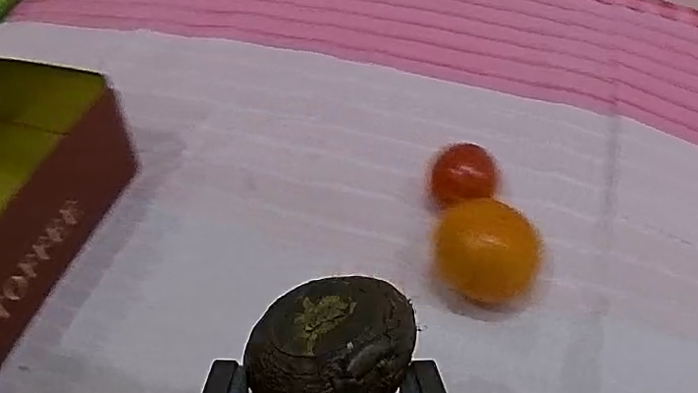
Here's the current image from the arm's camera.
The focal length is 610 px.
Prompt: If this photo were rotated 90 degrees counterclockwise, would the dark brown wrinkled fruit near <328, 353> be below or above the small orange near <486, 246>?
Response: below

Prompt: Is more or less of the small orange near <486, 246> found on the photo's right half than on its left half?
Response: more

Prompt: A rope from the camera is just long enough to reach the dark brown wrinkled fruit near <328, 353>. Would it reach the small orange near <486, 246> too?
Response: no

Prompt: If a fog effect that thickens with distance were added to this image, which of the dark brown wrinkled fruit near <328, 353> or the small orange near <486, 246> would look more washed out?
Response: the small orange

